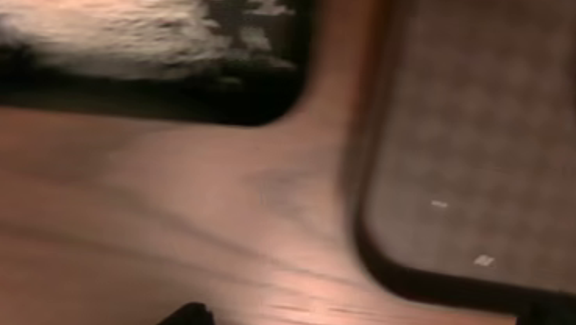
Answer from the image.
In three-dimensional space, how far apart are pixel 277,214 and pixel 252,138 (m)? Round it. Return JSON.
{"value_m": 0.04}
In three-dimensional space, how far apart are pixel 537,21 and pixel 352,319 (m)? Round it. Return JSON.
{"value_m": 0.18}
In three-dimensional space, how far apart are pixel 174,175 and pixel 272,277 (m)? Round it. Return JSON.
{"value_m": 0.07}
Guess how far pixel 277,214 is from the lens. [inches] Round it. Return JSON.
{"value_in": 10}
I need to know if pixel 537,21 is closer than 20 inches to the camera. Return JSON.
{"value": true}
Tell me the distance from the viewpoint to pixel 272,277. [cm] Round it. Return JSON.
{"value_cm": 27}
